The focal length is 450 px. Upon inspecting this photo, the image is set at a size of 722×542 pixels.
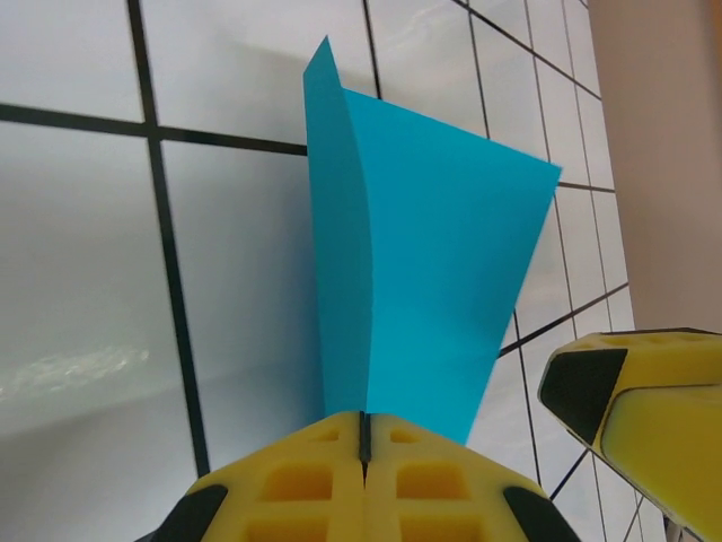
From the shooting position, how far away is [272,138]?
144 mm

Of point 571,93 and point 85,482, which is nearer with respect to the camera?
point 85,482

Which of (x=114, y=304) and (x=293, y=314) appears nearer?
(x=114, y=304)

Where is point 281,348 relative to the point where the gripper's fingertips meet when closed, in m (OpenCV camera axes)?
(-0.025, -0.011, 0.045)

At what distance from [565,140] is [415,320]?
32.1 cm

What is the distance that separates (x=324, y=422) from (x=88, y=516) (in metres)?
0.06

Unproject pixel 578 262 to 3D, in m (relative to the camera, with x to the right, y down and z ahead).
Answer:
(0.178, -0.009, 0.360)

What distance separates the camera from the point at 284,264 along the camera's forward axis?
14.3 cm

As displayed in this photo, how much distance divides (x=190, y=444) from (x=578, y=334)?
31.1 centimetres

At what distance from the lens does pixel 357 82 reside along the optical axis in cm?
17.9

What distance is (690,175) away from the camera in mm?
486

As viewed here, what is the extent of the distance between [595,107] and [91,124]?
19.22 inches

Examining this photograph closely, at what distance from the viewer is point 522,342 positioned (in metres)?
0.27

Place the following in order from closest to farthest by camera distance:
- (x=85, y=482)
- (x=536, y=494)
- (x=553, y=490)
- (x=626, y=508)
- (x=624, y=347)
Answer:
(x=536, y=494)
(x=85, y=482)
(x=624, y=347)
(x=553, y=490)
(x=626, y=508)

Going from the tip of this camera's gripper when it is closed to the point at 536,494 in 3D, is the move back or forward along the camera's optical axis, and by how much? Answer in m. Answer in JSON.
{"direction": "back", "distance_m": 0.031}

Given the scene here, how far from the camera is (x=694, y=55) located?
0.48 m

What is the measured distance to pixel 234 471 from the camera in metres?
0.07

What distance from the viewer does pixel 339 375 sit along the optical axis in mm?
124

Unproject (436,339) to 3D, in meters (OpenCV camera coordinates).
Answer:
(0.022, 0.018, 0.126)

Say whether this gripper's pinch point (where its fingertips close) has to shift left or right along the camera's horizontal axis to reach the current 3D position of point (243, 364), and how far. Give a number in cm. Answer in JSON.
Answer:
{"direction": "left", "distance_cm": 3.5}

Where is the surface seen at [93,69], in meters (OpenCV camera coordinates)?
(-0.064, -0.049, 0.107)

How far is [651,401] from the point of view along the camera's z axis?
8.9 cm

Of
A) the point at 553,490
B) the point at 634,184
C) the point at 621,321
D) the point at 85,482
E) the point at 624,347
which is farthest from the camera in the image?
the point at 634,184

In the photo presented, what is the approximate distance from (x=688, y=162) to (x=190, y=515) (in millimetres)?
597

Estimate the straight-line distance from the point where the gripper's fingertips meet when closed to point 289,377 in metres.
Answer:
0.05
